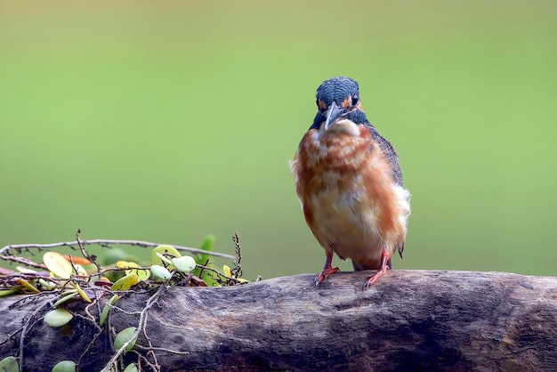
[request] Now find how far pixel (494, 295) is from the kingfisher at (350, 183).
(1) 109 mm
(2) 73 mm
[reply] 1
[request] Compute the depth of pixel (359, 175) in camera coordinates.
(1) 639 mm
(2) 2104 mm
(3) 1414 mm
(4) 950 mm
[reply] 1
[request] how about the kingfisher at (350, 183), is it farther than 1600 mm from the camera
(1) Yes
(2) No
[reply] 2
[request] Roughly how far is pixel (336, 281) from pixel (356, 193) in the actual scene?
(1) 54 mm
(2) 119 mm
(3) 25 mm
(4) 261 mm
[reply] 1
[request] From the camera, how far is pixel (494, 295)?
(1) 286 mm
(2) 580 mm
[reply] 2
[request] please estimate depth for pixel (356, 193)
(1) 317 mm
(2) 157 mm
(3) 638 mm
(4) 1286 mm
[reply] 3
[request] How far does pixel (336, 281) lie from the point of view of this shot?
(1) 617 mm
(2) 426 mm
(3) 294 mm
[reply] 1
